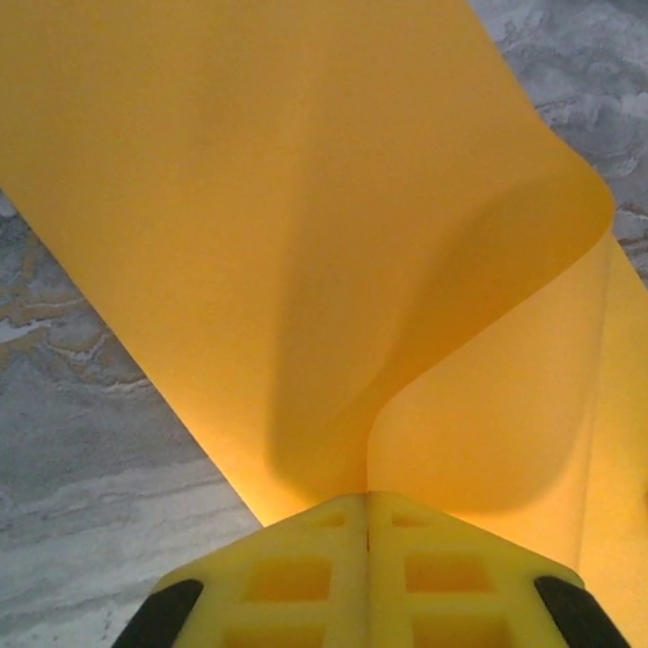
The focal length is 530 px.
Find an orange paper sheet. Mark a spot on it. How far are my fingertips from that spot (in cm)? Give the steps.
Where the fingertips would meet: pixel (363, 523), depth ~ 9.3 cm
Orange paper sheet: pixel (315, 204), depth ~ 10.2 cm
Ahead = object depth - fingertip depth = 10.2 - 9.3 = 0.9 cm
Right of the fingertips ~ -0.9 cm
Down from the fingertips ~ -5.8 cm
Total distance = sqrt(ahead**2 + right**2 + down**2) = sqrt(0.9**2 + (-0.9)**2 + (-5.8)**2) = 5.9 cm
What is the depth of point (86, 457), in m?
0.090
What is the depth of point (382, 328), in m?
0.105
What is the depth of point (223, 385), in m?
0.097
